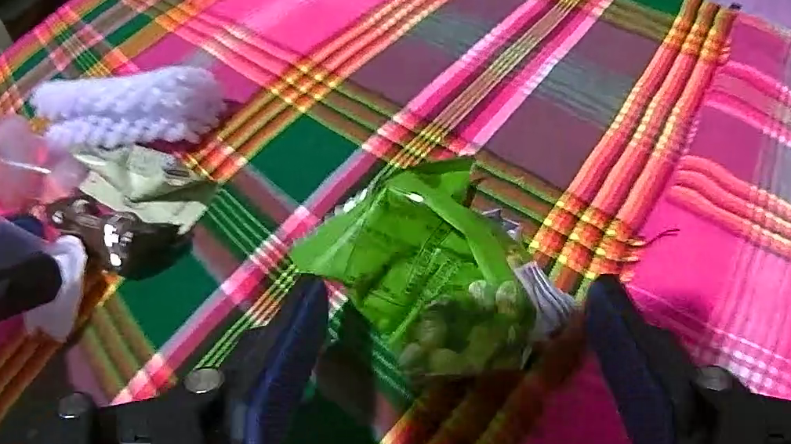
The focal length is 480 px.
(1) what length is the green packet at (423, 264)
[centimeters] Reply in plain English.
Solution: The estimated length of the green packet at (423, 264) is 6.2 cm.
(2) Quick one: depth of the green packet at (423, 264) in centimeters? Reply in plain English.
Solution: In this image, the depth of the green packet at (423, 264) is roughly 12.3 cm.
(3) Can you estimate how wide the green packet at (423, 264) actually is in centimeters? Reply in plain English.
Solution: The green packet at (423, 264) is roughly 4.4 cm across.
